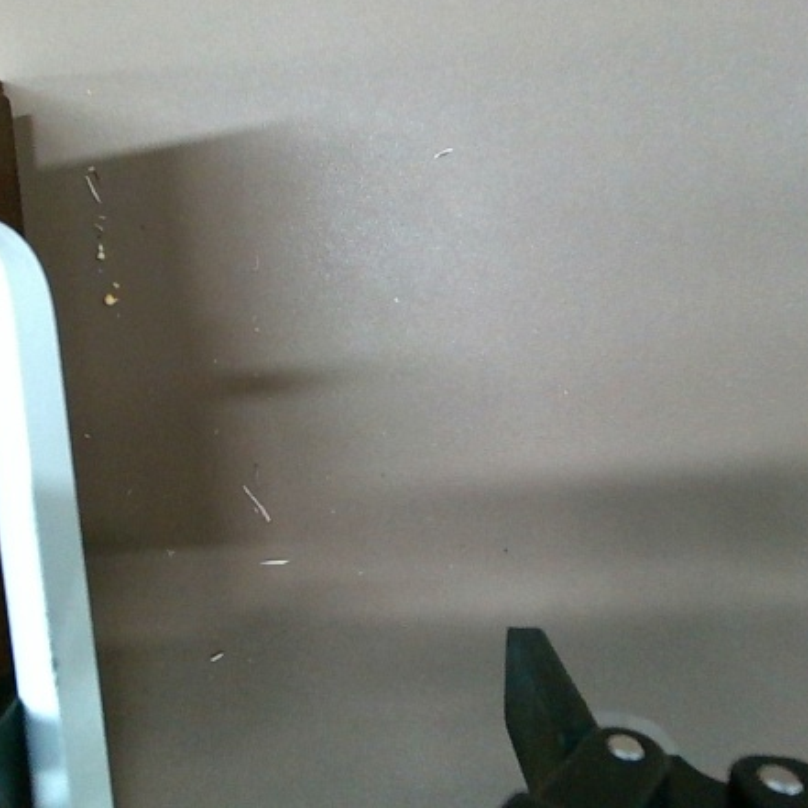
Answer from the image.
Straight-line range from the fingertips to the handle @ (13, 321): 97 millimeters.
